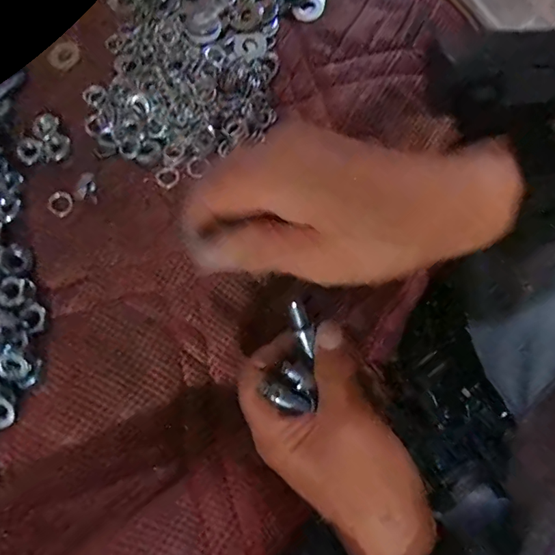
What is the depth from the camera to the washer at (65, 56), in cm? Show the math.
Edges: (52, 67), (77, 43)
Actual size across the view ≈ 2.3 cm
Size in pixels = √((77 − 52)² + (67 − 43)²) = 35 px
Focal length ≈ 470 px
Distance from the camera = focal length × actual size / size in pixels = 470 × 2.3 / 35 = 30.9 cm
